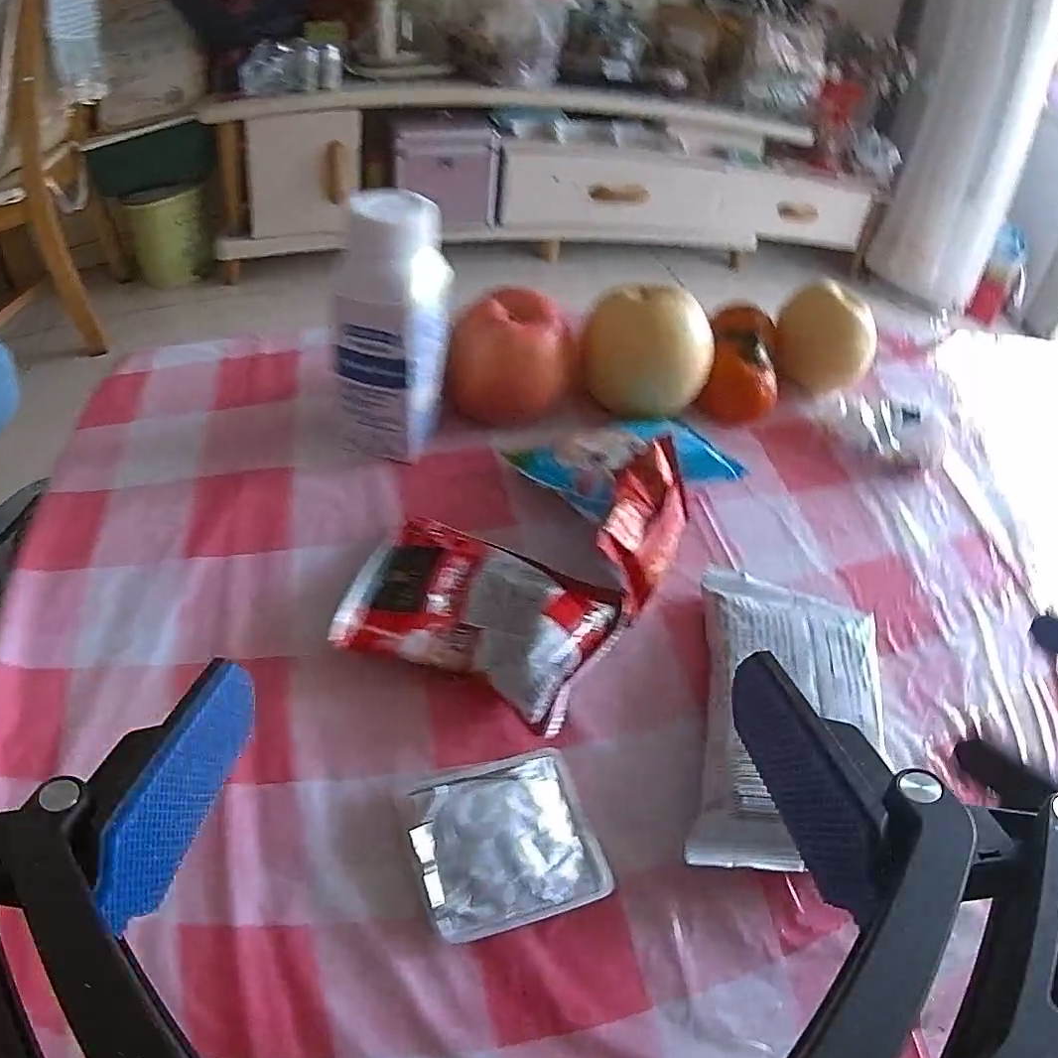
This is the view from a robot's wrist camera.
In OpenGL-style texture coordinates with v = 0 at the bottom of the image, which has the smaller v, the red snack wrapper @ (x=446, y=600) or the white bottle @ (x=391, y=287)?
The red snack wrapper

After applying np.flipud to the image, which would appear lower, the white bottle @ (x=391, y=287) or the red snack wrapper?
The white bottle

